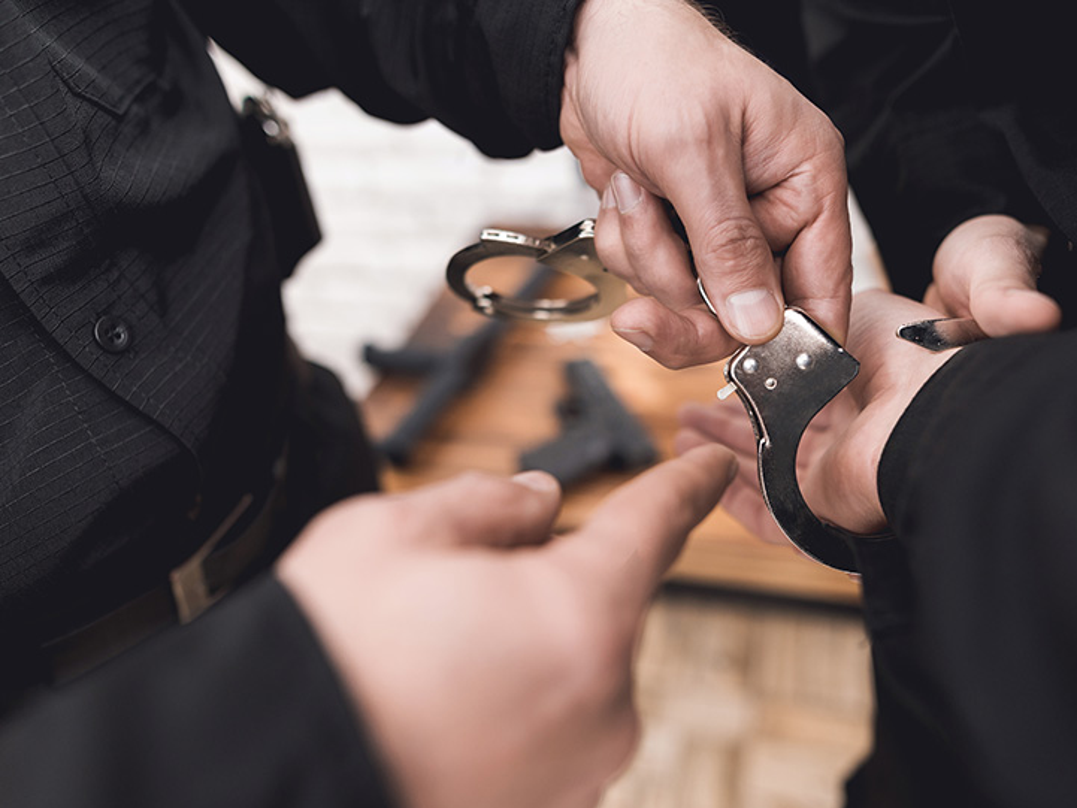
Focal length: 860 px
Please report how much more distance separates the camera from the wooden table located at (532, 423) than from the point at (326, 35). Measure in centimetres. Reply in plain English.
36.5 cm, approximately.
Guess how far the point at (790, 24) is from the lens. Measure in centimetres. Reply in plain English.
The depth is 43.8 cm.
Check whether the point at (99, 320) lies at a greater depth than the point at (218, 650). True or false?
true
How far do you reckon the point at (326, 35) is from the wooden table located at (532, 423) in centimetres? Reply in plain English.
About 41.3 cm.
